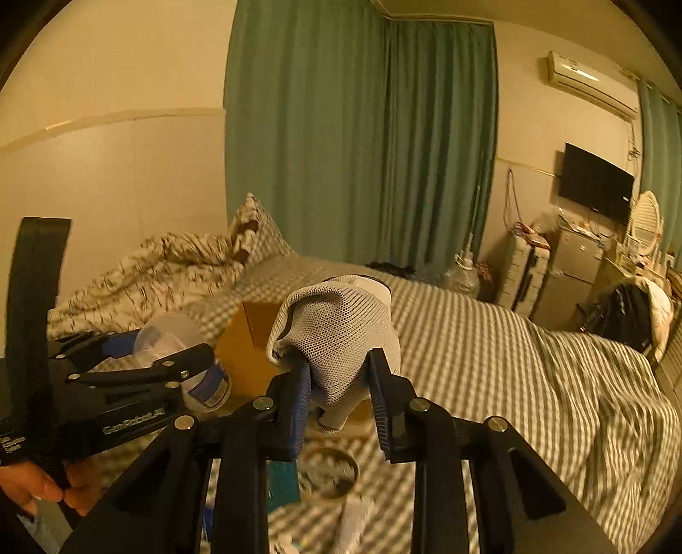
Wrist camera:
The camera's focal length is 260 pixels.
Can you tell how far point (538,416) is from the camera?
The z-distance from the camera to point (538,416) is 31.3 centimeters.
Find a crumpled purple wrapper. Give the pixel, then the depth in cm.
I don't see any crumpled purple wrapper in this image.
